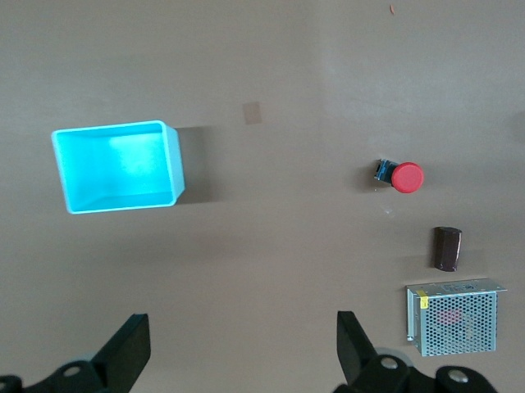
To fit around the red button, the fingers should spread thirty-eight millimetres.
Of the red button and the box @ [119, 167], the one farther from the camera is the box.
